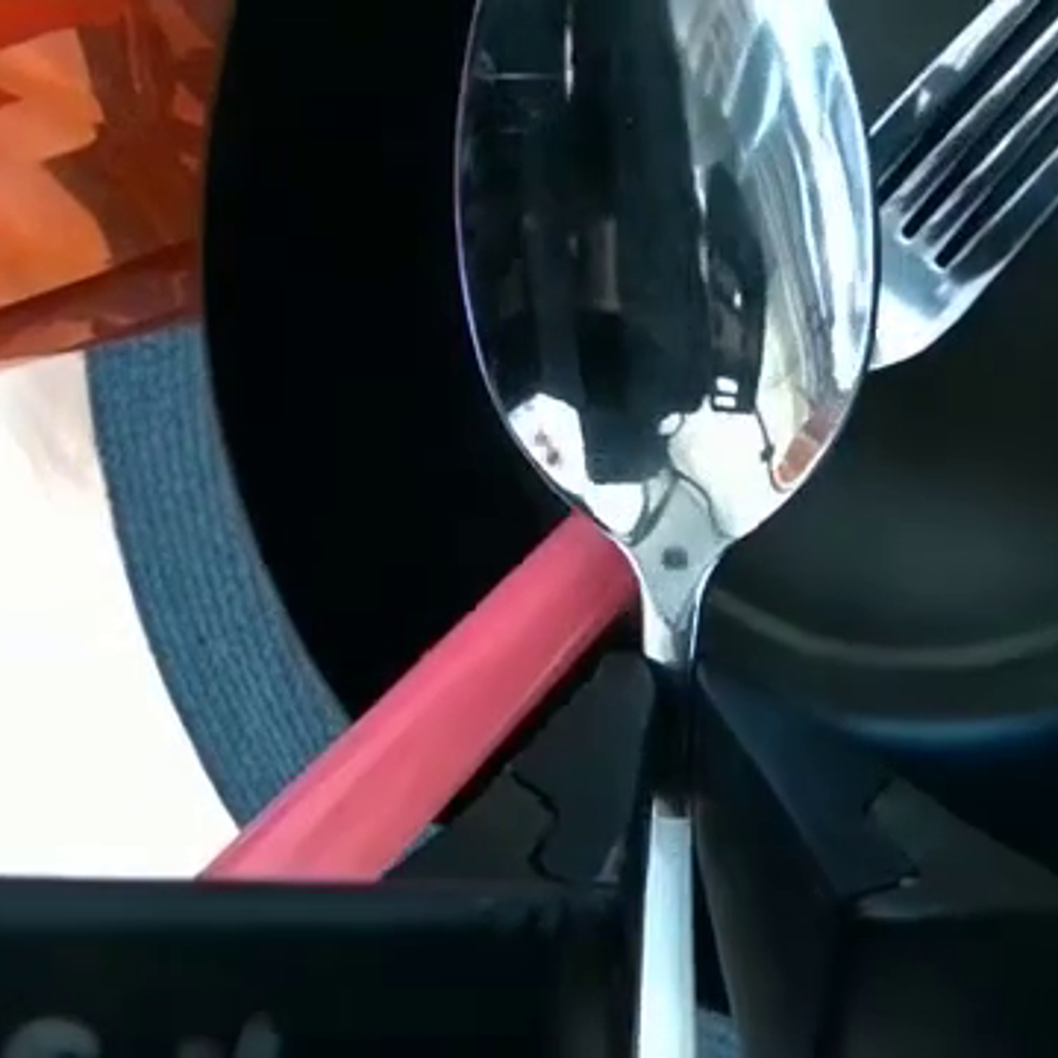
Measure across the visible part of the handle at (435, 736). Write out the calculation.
Actual size ≈ 1.2 cm
Edge pixels: (391, 692), (474, 775)
Apparent size = √((474 - 391)² + (775 - 692)²) = 117 px
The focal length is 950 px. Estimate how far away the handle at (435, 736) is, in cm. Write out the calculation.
Depth = focal length · actual size / apparent size = 950 · 1.2 / 117 = 9.7 cm
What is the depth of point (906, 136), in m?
0.139
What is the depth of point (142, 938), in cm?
3.4
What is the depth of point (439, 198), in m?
0.141
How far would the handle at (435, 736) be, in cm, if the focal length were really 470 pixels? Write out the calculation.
Depth = focal length · actual size / apparent size = 470 · 1.2 / 117 = 4.8 cm
